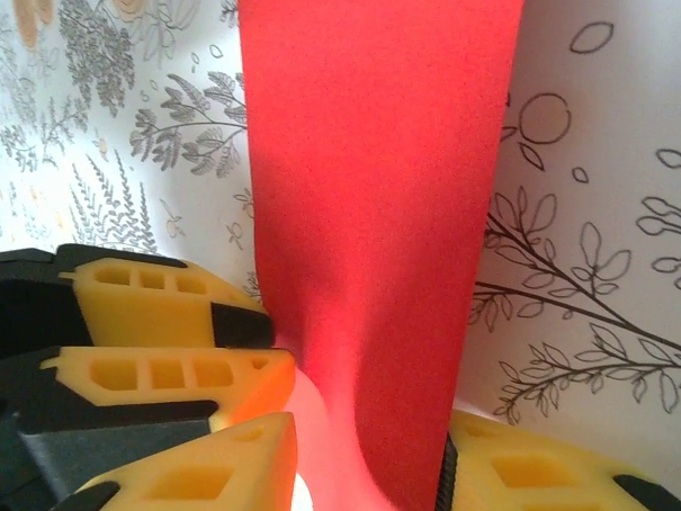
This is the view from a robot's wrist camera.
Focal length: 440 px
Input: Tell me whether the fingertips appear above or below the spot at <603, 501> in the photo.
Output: above
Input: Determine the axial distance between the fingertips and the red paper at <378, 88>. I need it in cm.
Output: 3.3cm
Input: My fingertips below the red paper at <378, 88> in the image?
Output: yes
